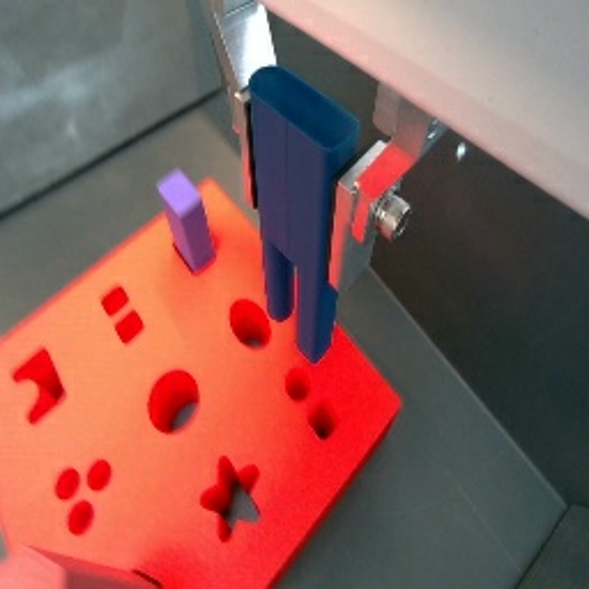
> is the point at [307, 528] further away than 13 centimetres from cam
yes
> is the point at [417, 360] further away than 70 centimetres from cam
no
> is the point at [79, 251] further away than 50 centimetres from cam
no
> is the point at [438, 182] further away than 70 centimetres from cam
no
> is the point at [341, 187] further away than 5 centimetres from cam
yes
